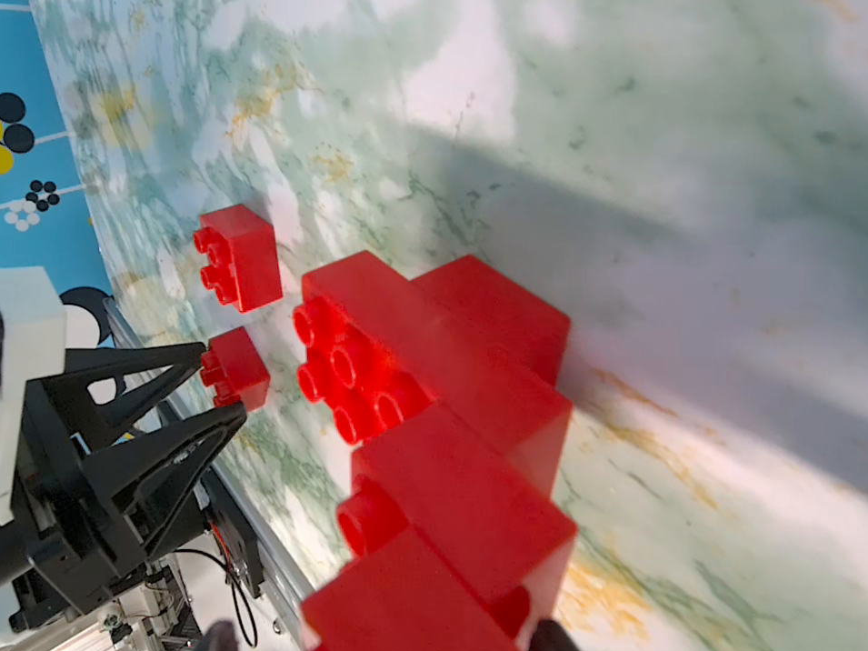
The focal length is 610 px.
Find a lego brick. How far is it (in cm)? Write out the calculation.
Pixel: (234, 238)
Edge pixels: (227, 208), (249, 310)
Apparent size = sqrt((249 - 227)^2 + (310 - 208)^2) = 104 px
Actual size ≈ 3.9 cm
Distance = focal length * actual size / apparent size = 610 * 3.9 / 104 = 22.9 cm
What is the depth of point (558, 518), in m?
0.090
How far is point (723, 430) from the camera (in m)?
0.105
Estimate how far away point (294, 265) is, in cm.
22.6
